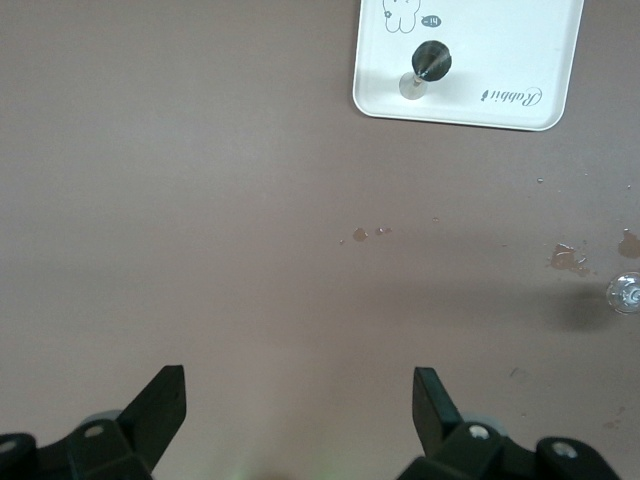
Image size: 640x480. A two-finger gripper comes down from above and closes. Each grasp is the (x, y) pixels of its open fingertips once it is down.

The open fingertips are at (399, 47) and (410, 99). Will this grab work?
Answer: No

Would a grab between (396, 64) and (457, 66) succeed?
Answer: Yes

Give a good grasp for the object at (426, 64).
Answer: [[406, 50], [446, 84]]

